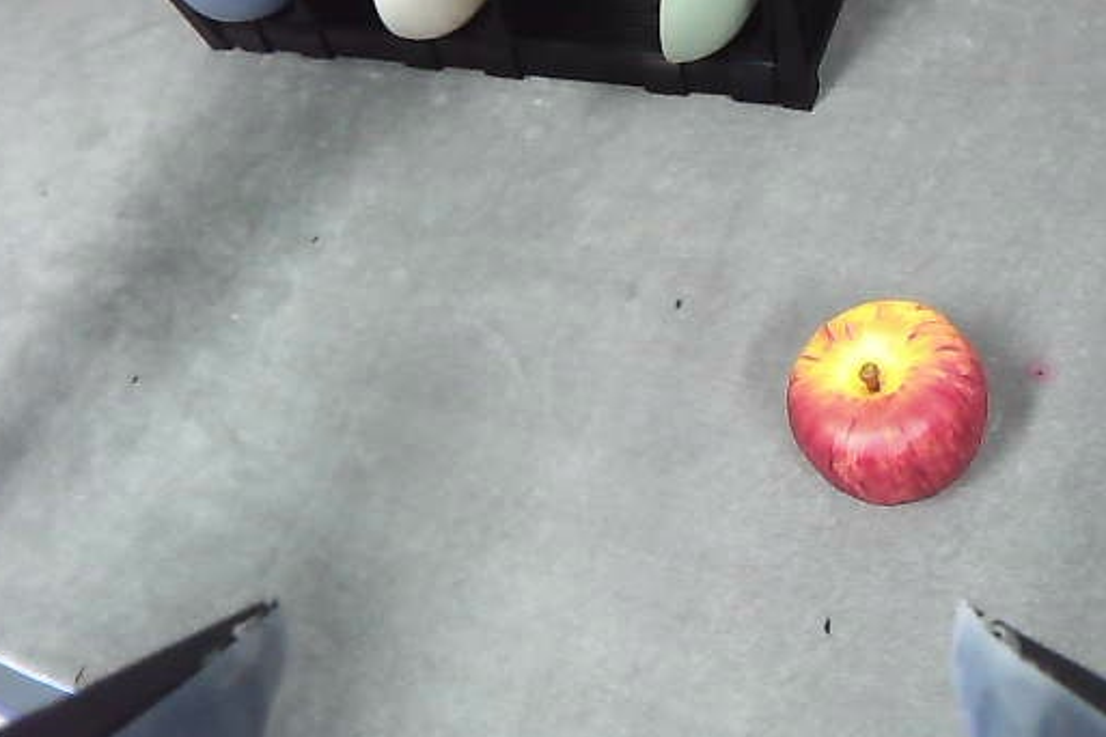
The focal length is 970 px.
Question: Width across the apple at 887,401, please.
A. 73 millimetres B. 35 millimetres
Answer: A

